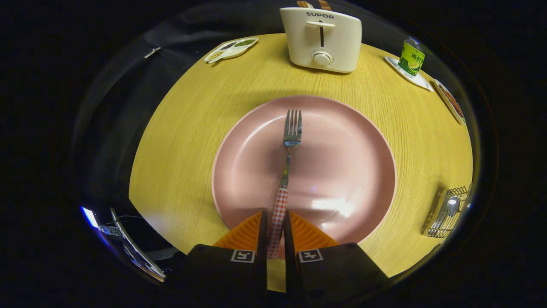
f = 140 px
The z-distance from the camera to the round wooden table near [192, 128] is 21.1 cm.
The z-distance from the camera to the surface at [274, 135] is 16.7 cm.
The z-distance from the camera to the surface at [180, 245] is 15.4 cm.
The z-distance from the camera to the pink plate near [363, 141] is 14.4 cm.
